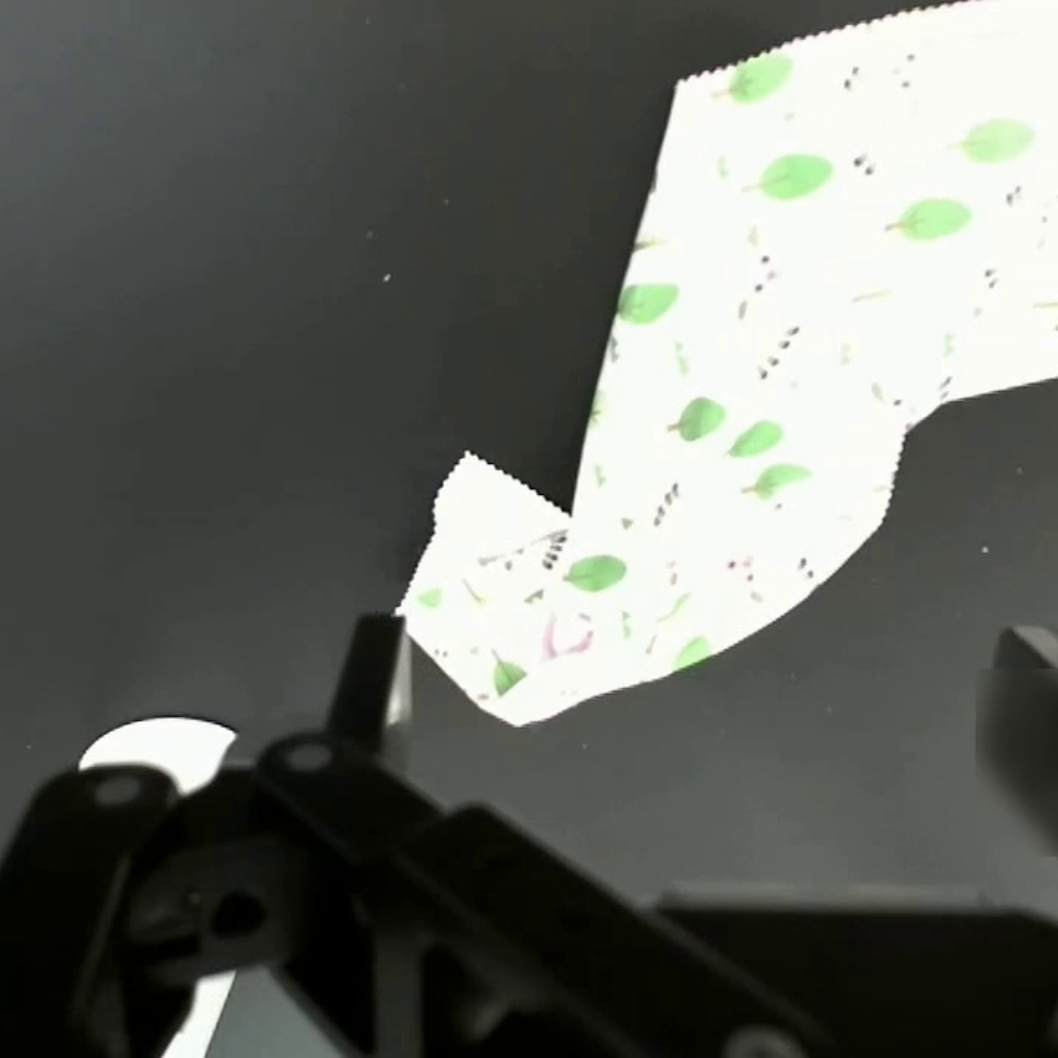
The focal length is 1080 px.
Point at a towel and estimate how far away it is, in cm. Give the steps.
Position in the image: (773, 324)
Edge pixels: (662, 139), (903, 439)
Apparent size = √((903 - 662)² + (439 - 139)²) = 385 px
Real size ≈ 11.0 cm
Distance = focal length × real size / apparent size = 1080 × 11.0 / 385 = 30.9 cm
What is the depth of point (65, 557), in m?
0.367
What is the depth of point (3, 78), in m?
0.283
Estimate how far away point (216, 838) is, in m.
0.111
